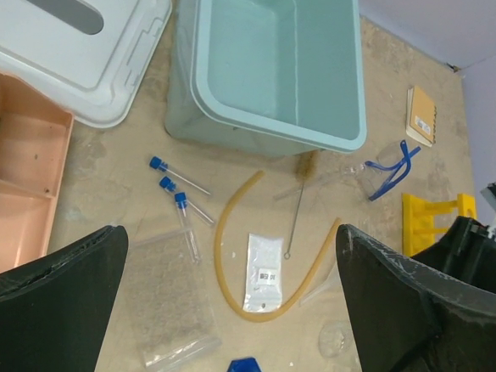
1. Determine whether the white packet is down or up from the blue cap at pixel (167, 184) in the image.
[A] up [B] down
[B]
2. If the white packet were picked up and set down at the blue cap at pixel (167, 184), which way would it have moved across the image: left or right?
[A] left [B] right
[A]
